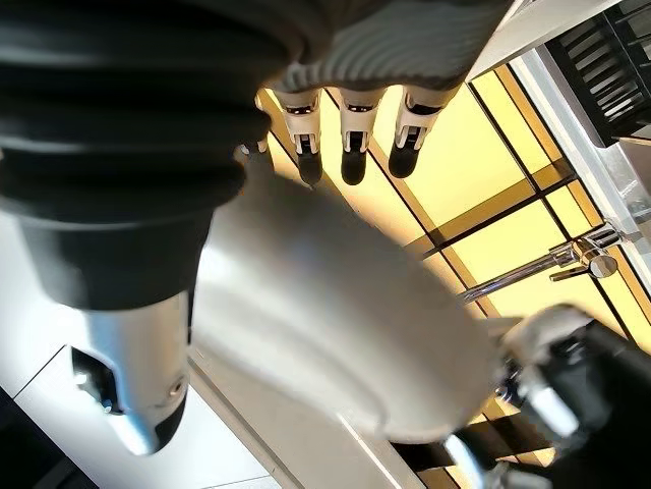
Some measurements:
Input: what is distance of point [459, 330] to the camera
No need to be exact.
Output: The depth is 15 cm.
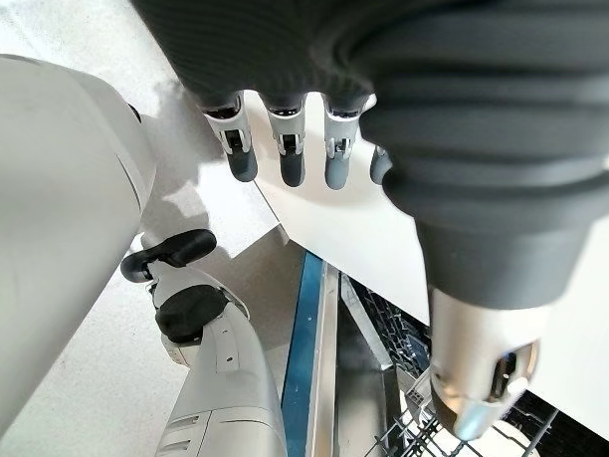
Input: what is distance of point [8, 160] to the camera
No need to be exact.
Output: The depth is 13 cm.
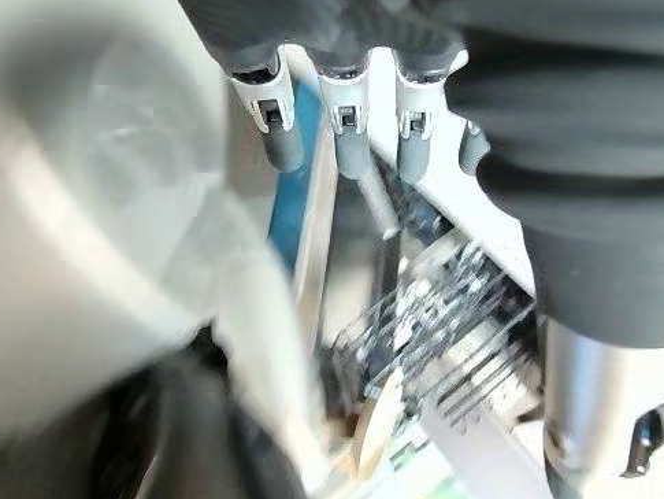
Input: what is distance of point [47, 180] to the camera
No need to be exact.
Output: The depth is 20 cm.
